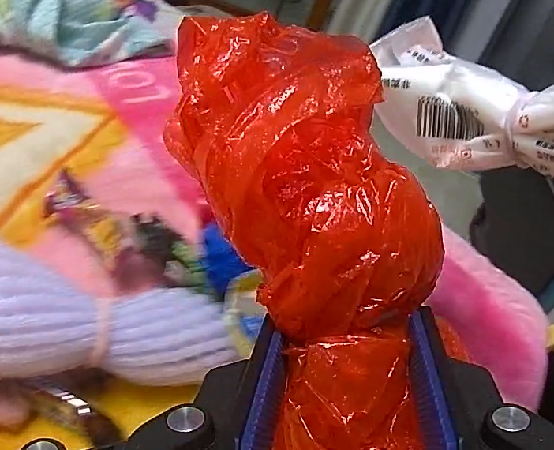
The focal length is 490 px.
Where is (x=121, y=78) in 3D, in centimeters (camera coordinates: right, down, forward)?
(-15.4, -14.0, 44.2)

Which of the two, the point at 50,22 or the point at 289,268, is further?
the point at 50,22

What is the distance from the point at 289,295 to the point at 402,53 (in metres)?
0.15

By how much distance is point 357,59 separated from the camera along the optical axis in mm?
120

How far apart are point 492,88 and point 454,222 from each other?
1.50 m

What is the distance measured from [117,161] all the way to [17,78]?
0.505ft

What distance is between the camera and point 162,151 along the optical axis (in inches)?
14.70

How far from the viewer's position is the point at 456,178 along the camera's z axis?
1.83m

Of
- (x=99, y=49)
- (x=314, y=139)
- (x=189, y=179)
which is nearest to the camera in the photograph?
(x=314, y=139)

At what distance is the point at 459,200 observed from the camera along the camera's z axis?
169.9 cm

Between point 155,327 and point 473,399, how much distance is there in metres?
0.15

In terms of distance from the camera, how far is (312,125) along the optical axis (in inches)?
4.09

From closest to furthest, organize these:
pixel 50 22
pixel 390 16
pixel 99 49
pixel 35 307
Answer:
pixel 35 307
pixel 50 22
pixel 99 49
pixel 390 16

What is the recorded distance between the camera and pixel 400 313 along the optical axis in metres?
0.11

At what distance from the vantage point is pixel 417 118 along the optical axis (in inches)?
8.08

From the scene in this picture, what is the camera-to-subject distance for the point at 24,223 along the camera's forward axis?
271mm

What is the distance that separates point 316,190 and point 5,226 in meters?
0.24

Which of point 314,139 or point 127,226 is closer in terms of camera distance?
point 314,139

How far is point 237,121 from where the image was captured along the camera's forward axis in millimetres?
106

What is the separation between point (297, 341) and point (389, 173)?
0.04m

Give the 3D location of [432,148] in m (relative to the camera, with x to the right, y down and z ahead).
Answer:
(0.069, -0.034, 0.207)

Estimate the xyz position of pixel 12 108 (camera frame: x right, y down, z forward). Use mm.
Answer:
(-221, -93, 350)
